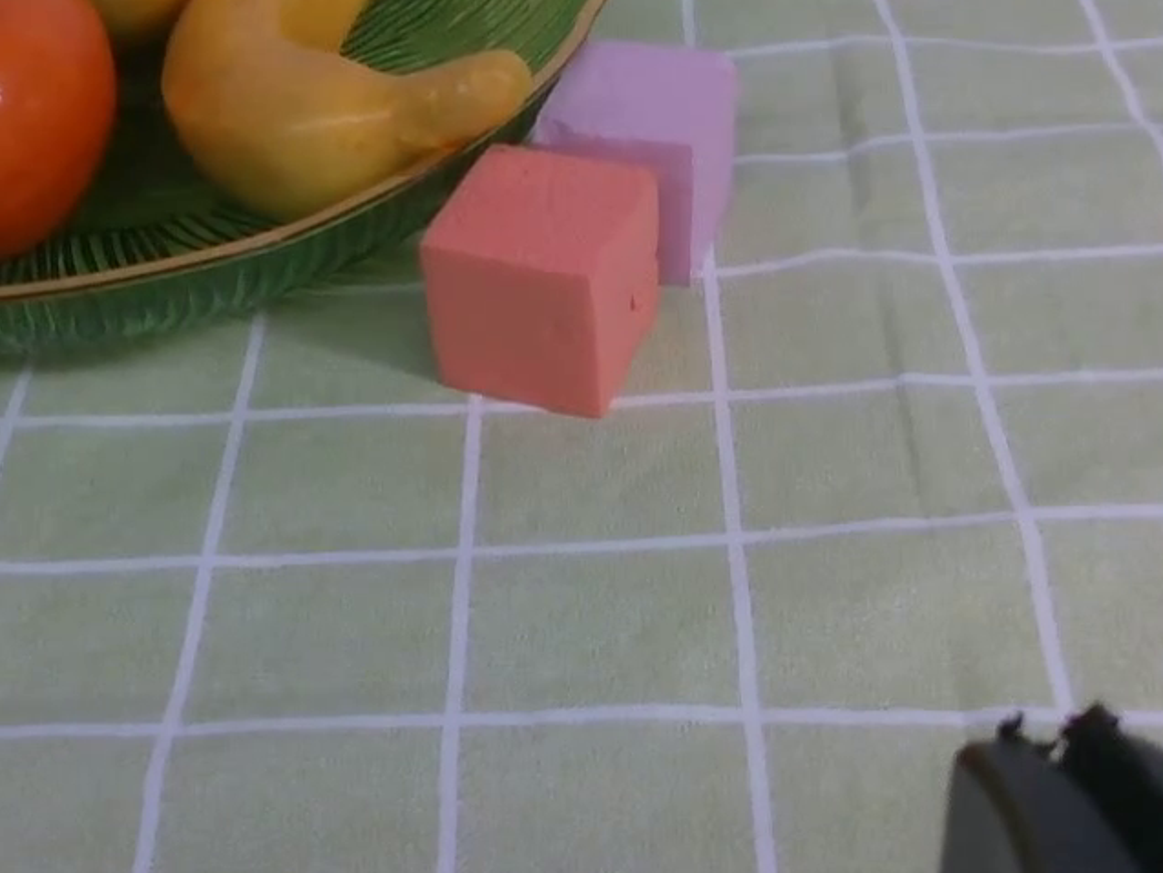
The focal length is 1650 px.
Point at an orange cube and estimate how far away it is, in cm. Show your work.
Location: (543, 238)
Opposite edges: (517, 402), (558, 154)
Apparent size = sqrt((558 - 517)^2 + (402 - 154)^2) = 251 px
Actual size: about 4.9 cm
Distance from the camera = focal length * actual size / apparent size = 1650 * 4.9 / 251 = 32.2 cm
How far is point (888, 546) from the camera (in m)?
0.289
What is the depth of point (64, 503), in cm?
32.3
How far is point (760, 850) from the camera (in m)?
0.249
